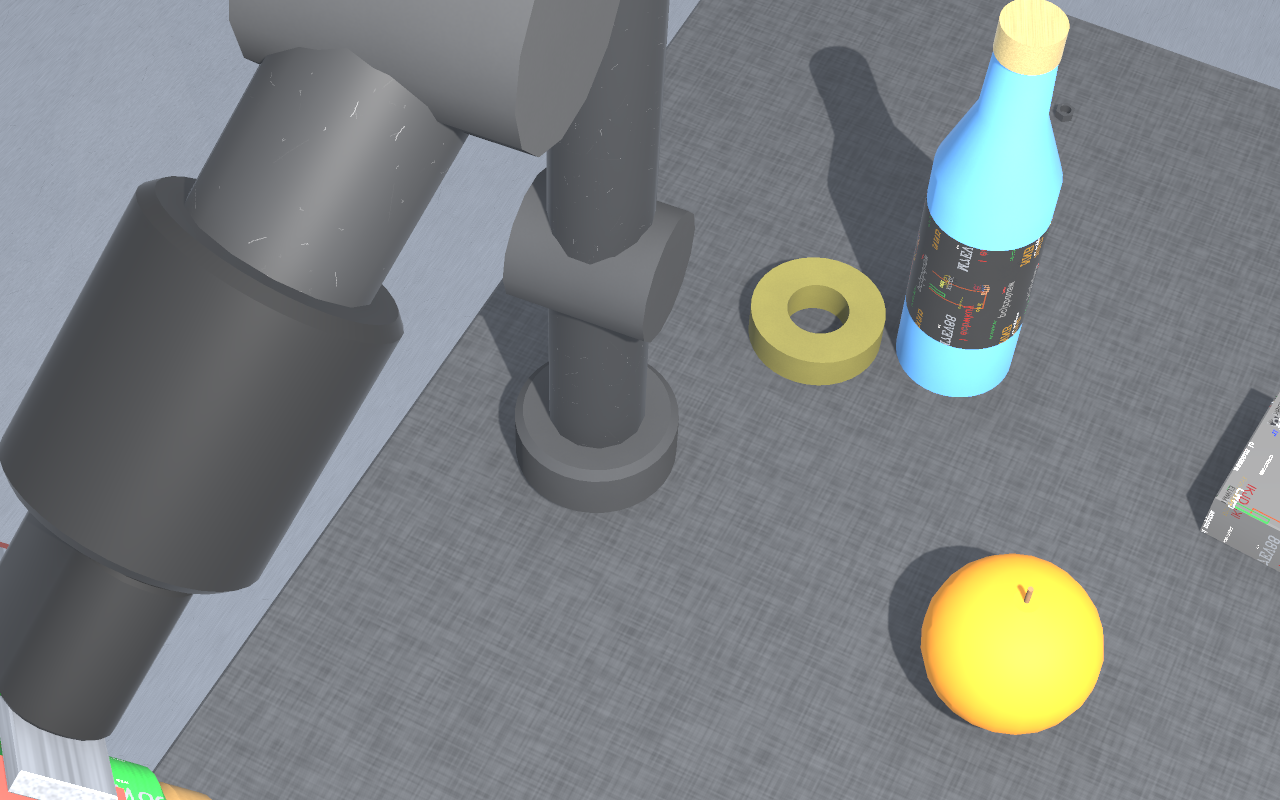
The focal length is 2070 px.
**Of the nut located at 1064,108 and the bottle located at 987,214, which sits deeper in the scene? Reply in plain English.**
My answer is the nut.

**Which of the two, the spot at 637,268 or the spot at 862,126, is further from the camera? Reply in plain English.**
Farther: the spot at 862,126

**the depth at the spot at 1029,734? Reply in plain English.**
Its depth is about 94 centimetres.

